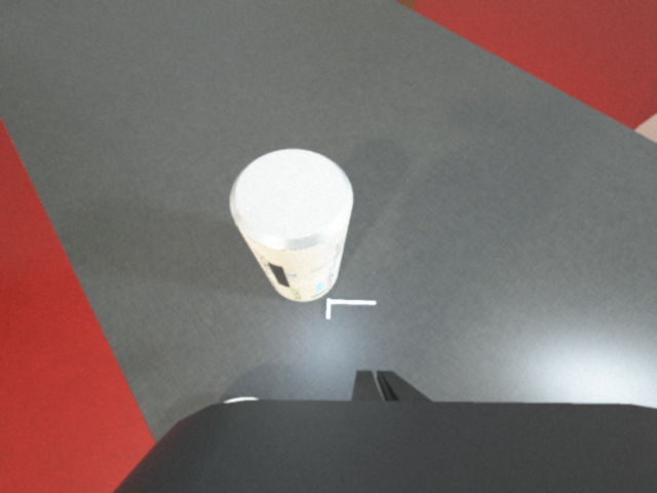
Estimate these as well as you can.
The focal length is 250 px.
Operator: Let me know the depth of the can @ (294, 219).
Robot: 122 millimetres.
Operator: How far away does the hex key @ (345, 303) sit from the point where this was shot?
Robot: 224 millimetres.
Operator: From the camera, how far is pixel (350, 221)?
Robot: 265 millimetres.
